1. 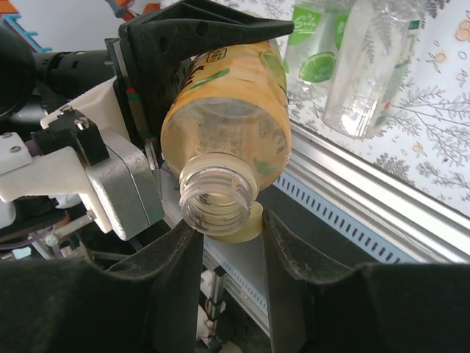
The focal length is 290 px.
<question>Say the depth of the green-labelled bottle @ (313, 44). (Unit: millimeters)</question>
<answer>It's about 319 millimeters away.</answer>
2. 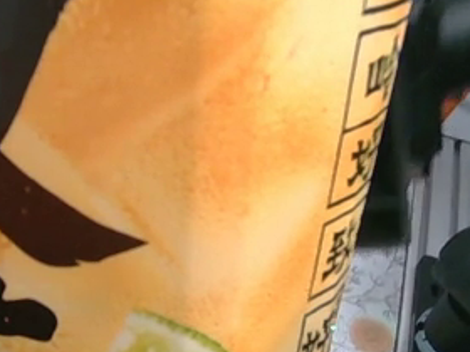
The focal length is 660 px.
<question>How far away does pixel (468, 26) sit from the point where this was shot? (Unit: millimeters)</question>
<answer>Roughly 263 millimeters from the viewpoint.</answer>
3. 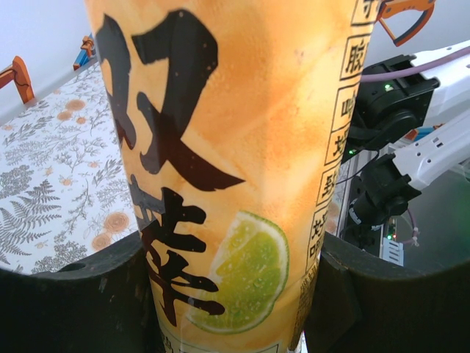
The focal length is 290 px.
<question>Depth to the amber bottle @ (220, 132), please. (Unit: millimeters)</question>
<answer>About 48 millimeters.</answer>
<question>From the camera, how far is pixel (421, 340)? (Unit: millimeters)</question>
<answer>Its depth is about 47 millimeters.</answer>
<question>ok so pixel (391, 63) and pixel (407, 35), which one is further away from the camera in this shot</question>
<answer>Pixel (407, 35), by depth.</answer>
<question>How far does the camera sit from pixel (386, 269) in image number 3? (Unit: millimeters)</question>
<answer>Estimated at 73 millimeters.</answer>
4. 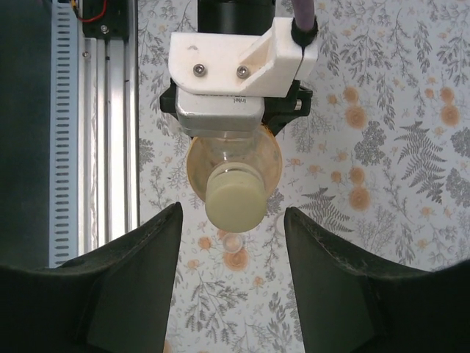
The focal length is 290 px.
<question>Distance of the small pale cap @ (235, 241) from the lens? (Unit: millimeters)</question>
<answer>The small pale cap @ (235, 241) sits about 468 millimeters away.</answer>
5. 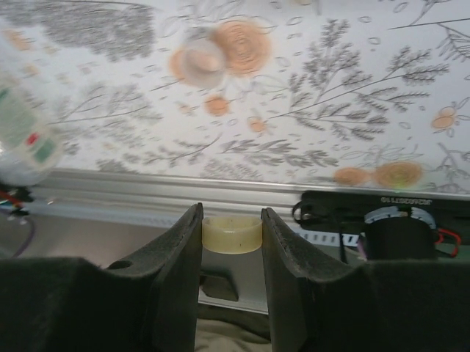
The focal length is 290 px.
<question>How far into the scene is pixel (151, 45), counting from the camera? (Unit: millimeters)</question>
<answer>207 millimeters or so.</answer>
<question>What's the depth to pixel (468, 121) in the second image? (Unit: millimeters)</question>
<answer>Somewhere near 833 millimeters.</answer>
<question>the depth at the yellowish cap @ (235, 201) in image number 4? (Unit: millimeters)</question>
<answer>I'd estimate 147 millimeters.</answer>
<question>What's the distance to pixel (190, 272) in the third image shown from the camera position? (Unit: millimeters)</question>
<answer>Somewhere near 66 millimeters.</answer>
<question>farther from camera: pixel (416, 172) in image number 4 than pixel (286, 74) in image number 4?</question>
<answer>yep</answer>
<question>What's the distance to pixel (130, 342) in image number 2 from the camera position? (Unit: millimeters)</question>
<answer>56 millimeters or so.</answer>
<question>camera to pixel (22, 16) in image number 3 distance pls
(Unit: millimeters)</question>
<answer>Approximately 583 millimeters.</answer>
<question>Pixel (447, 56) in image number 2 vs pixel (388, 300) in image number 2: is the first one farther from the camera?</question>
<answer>nope</answer>
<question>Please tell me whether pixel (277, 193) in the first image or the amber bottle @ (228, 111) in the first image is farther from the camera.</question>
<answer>Pixel (277, 193) in the first image sits farther back.</answer>
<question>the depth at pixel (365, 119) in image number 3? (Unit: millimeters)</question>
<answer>The camera is 322 millimeters from pixel (365, 119) in image number 3.</answer>
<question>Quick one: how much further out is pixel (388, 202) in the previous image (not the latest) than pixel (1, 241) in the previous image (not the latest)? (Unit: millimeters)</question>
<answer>Around 90 millimeters deeper.</answer>
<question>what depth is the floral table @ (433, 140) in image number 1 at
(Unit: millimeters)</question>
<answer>It's 313 millimeters away.</answer>
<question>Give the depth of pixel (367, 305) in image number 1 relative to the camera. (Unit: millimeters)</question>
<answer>Its depth is about 32 millimeters.</answer>
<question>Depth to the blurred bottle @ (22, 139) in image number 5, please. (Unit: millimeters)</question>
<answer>Its depth is about 263 millimeters.</answer>
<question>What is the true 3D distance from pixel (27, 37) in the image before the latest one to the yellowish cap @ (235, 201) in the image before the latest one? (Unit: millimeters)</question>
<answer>About 515 millimeters apart.</answer>
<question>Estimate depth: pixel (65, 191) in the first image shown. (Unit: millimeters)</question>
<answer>115 millimeters, roughly.</answer>
